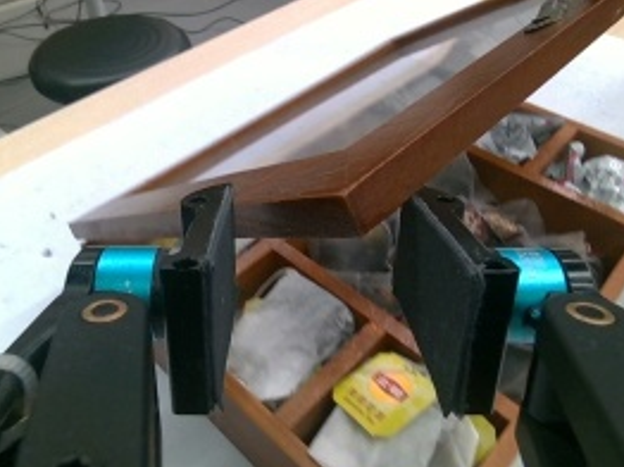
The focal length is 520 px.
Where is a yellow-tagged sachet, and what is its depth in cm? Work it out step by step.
Pixel: (382, 391)
Edges: (364, 365), (407, 423)
Apparent size = sqrt((407 - 364)**2 + (423 - 365)**2) = 72 px
True size ~ 2.5 cm
Distance = focal length * true size / apparent size = 520 * 2.5 / 72 = 18.1 cm
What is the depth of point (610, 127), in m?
0.390
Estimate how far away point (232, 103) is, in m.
0.428
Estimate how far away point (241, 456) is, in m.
0.223
